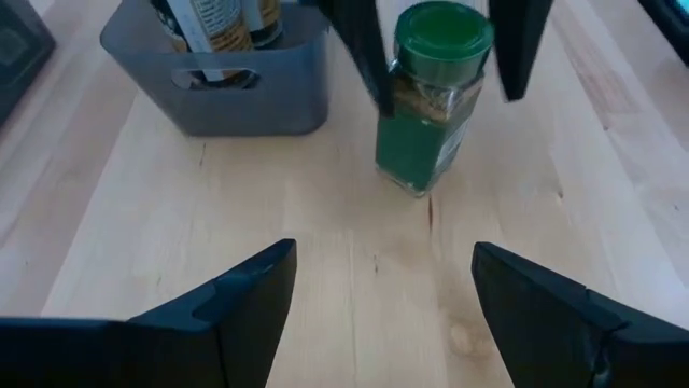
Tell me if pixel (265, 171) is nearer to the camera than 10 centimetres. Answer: no
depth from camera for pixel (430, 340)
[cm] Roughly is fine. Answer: 19 centimetres
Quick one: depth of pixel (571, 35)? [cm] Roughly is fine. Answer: 31 centimetres
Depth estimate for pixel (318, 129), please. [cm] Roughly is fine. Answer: 27 centimetres
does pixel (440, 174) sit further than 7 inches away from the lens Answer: yes
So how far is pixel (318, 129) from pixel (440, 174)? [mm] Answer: 98 millimetres
